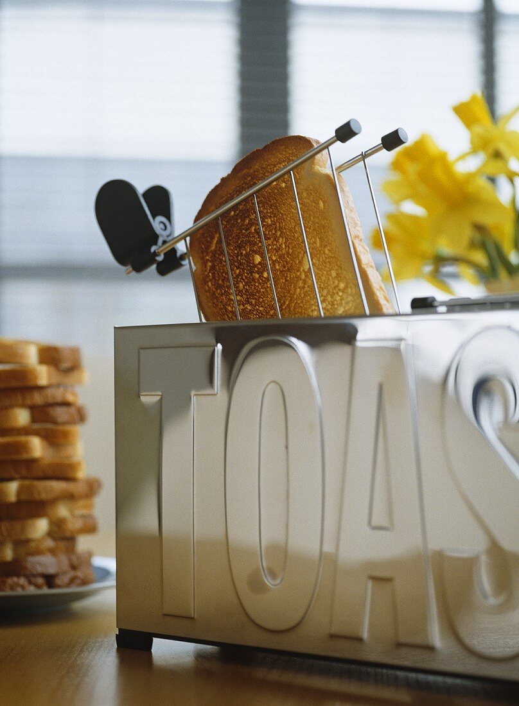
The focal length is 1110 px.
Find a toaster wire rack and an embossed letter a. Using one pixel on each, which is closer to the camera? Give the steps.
Toaster wire rack: at (272, 178), depth ≈ 55.6 cm
Embossed letter a: at (382, 507), depth ≈ 49.6 cm
Depths: 49.6 < 55.6
Closer to the camera: embossed letter a
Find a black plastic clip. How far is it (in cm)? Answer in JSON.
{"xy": [137, 225], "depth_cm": 60.3}
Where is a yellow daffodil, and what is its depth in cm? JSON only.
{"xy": [445, 194], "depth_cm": 84.8}
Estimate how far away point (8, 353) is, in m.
0.83
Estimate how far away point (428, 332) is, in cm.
49.5
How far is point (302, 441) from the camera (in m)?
0.52
